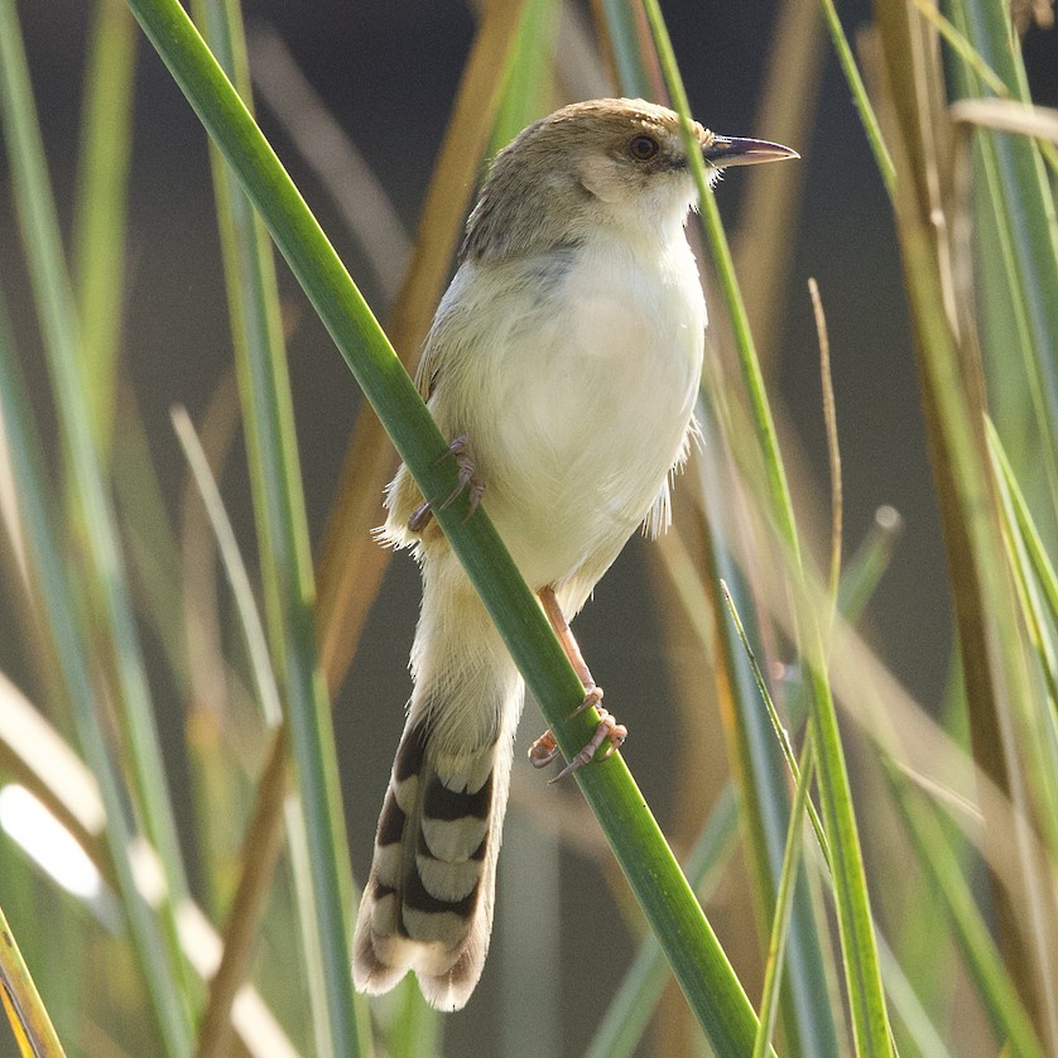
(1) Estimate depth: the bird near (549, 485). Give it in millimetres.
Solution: 290 millimeters
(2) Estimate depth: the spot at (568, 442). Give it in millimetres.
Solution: 286 millimeters
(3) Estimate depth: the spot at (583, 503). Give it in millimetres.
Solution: 295 millimeters
